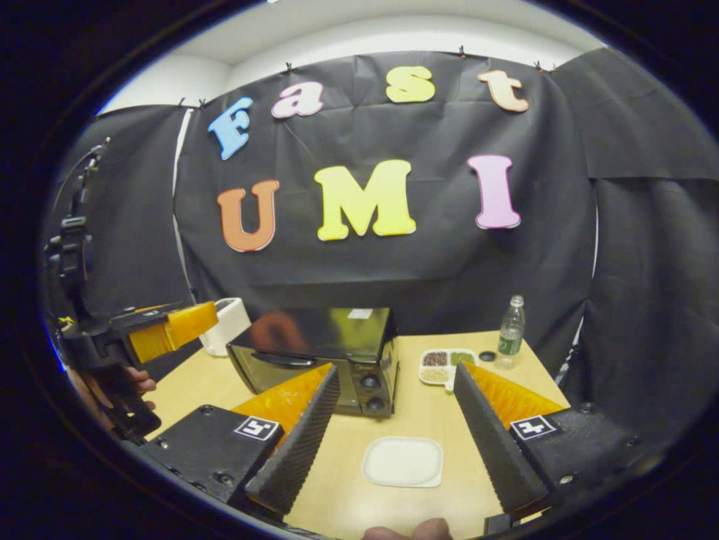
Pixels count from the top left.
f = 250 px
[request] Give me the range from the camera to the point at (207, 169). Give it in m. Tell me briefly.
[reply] The point at (207, 169) appears at a camera distance of 0.830 m.
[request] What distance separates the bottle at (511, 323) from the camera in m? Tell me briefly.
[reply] Looking through the camera, the bottle at (511, 323) is about 0.457 m away.
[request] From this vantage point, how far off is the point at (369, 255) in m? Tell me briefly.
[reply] The distance between the lens and the point at (369, 255) is 0.834 m.
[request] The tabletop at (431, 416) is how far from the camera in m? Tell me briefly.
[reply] The tabletop at (431, 416) has a depth from the camera of 0.400 m.
